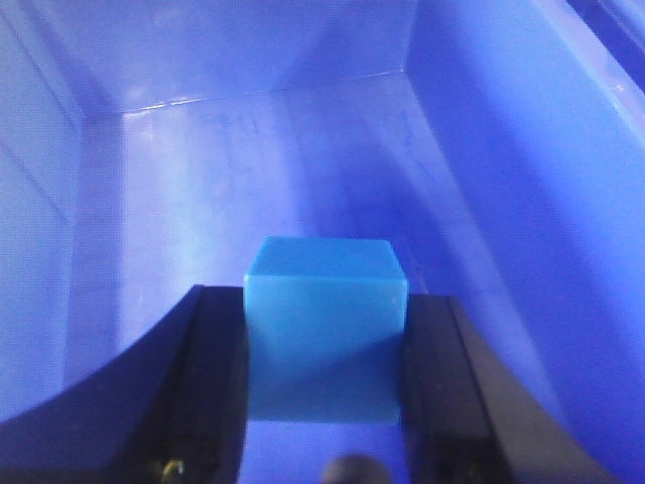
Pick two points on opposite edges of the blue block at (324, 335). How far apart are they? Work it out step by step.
Actual size ~ 4.1 cm
Edges: (322, 420), (327, 239)
Apparent size = sqrt((327 - 322)**2 + (420 - 239)**2) = 181 px
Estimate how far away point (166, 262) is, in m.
0.366
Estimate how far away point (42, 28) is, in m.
0.362
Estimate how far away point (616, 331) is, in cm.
24.3
